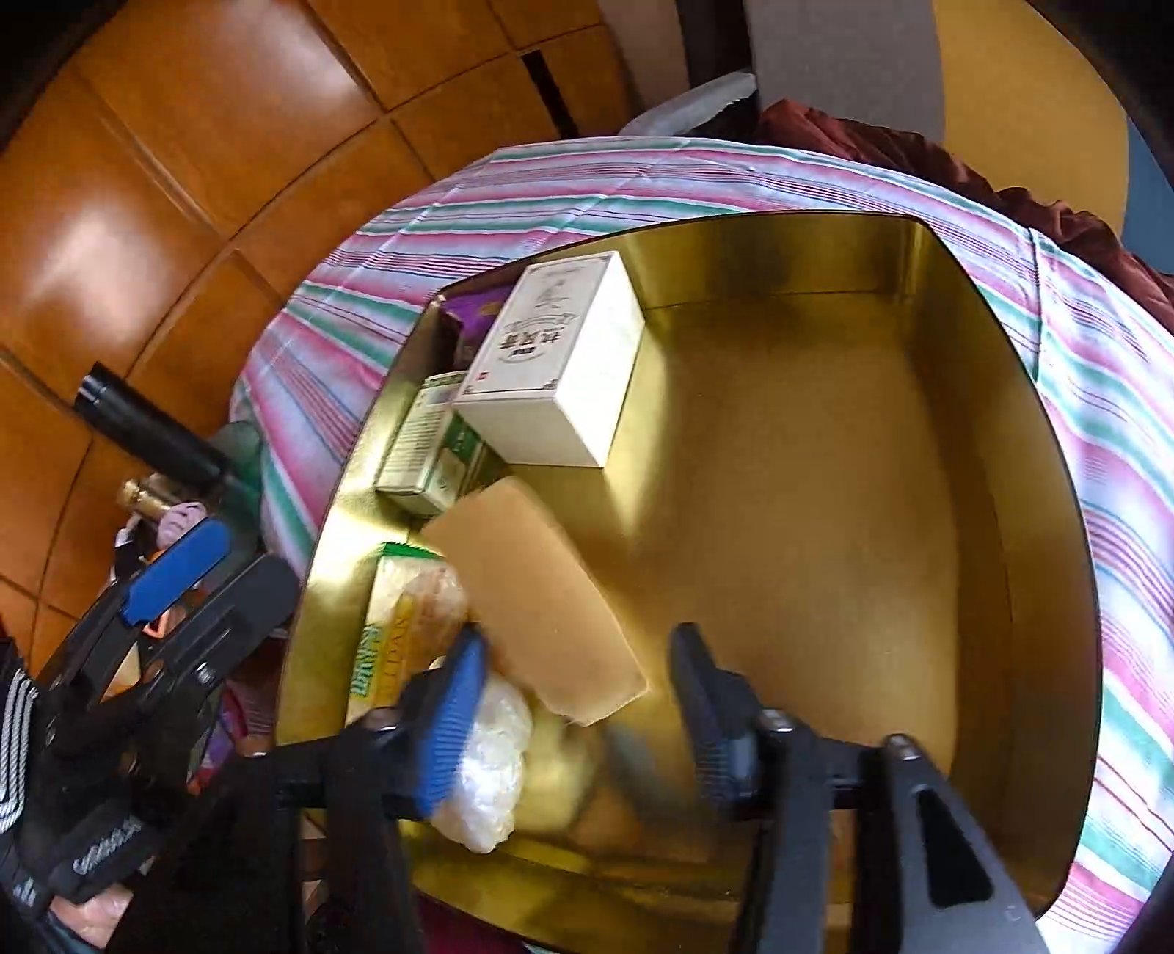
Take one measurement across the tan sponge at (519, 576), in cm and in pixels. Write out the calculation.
True span ≈ 8.1 cm
Opposite edges: (472, 493), (601, 719)
Span in pixels = sqrt((601 - 472)^2 + (719 - 493)^2) = 260 px
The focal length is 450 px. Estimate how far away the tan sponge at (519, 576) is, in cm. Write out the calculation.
Distance = focal length * true span / span in pixels = 450 * 8.1 / 260 = 14.0 cm
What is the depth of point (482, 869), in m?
0.129
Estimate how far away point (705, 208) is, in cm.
27.0
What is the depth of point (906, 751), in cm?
6.1
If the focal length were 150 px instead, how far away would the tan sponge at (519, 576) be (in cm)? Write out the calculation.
Distance = focal length * true span / span in pixels = 150 * 8.1 / 260 = 4.7 cm
